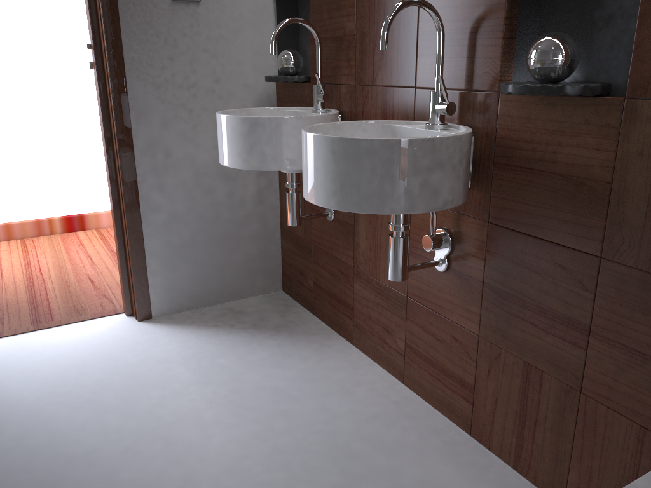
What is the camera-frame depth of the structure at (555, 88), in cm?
119.6
